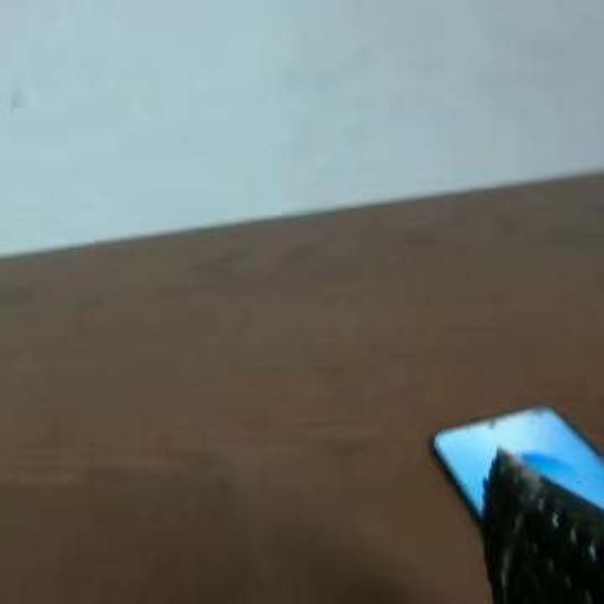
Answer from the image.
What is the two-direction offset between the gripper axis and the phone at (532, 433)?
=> right 16.3 cm, down 12.0 cm
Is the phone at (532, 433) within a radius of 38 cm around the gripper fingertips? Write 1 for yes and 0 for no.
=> 1
